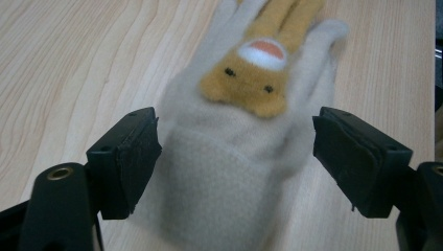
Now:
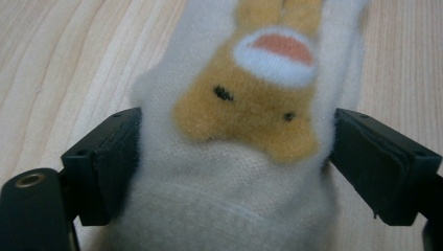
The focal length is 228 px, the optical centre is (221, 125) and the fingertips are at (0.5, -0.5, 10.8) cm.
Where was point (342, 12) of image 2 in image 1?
[319, 39]
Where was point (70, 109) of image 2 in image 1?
[128, 95]
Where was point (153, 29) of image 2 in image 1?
[187, 42]
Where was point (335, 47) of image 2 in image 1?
[312, 60]
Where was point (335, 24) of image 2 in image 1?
[314, 46]
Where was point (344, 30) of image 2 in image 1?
[320, 51]
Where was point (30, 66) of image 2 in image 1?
[100, 63]
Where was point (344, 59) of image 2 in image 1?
[318, 67]
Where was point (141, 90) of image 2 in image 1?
[177, 80]
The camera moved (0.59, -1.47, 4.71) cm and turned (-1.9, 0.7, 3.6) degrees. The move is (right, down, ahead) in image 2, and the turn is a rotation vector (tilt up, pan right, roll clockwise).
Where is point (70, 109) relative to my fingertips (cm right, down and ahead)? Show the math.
Match in image 1: (128, 95)
Lens distortion: small
Without the rotation = (128, 95) rotated by (1.9, -0.7, -3.6) degrees = (122, 93)
Shift in x = 122 - 70 = 52 px
Pixels from centre = 122 - 221 = -99 px
Depth = (focal length * move right - pixels from centre * move ahead) / shift = (228 * 0.59 - (-99) * 4.71) / 52 = (134.52 - (-466.29)) / 52 = 600.81 / 52 = 11.6 cm
Right of the camera = (x - centre x) * depth / focal length = (70 - 221) * 11.6 / 228 = -7.7 cm
Down from the camera = (y - centre y) * depth / focal length = (109 - 125) * 11.6 / 228 = -0.8 cm
Offset = (right, down, depth) - fingertips = (-7.7, -0.8, 11.6) - (0.5, -0.5, 10.8) = (-8.2, -0.3, 0.8) cm
Would closing now pinch that exact spot? no
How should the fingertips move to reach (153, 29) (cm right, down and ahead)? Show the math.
Match in image 1: (187, 42)
Lens distortion: small
Without the rotation = (187, 42) rotated by (1.9, -0.7, -3.6) degrees = (178, 36)
Shift in x = 178 - 153 = 25 px
Pixels from centre = 178 - 221 = -43 px
Depth = (focal length * move right - pixels from centre * move ahead) / shift = (228 * 0.59 - (-43) * 4.71) / 25 = (134.52 - (-202.53)) / 25 = 337.05 / 25 = 13.5 cm
Right of the camera = (x - centre x) * depth / focal length = (153 - 221) * 13.5 / 228 = -4.0 cm
Down from the camera = (y - centre y) * depth / focal length = (29 - 125) * 13.5 / 228 = -5.7 cm
Offset = (right, down, depth) - fingertips = (-4.0, -5.7, 13.5) - (0.5, -0.5, 10.8) = (-4.5, -5.2, 2.7) cm
Would closing now pinch that exact spot? no
